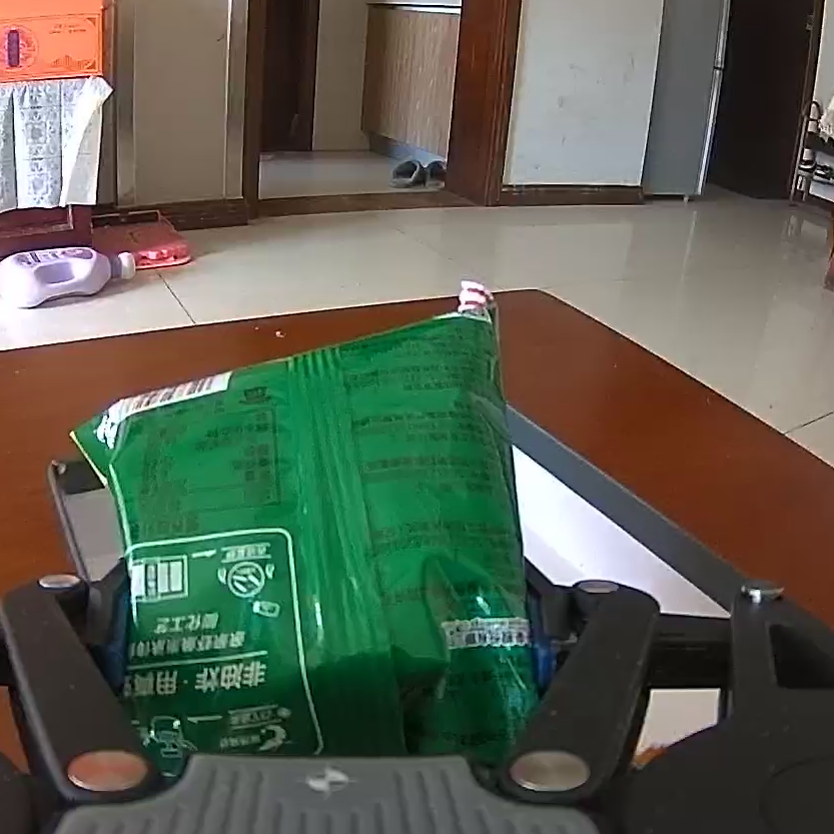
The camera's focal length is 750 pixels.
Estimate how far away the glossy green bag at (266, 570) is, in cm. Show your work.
True size ≈ 5.8 cm
Endpoints: (130, 598), (519, 520)
Size in the image = √((519 − 130)² + (598 − 520)²) = 397 px
Distance from the camera = focal length × true size / size in the image = 750 × 5.8 / 397 = 11.0 cm
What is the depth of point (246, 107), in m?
2.16
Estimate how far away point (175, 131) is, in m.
2.09
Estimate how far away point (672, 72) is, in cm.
292.2
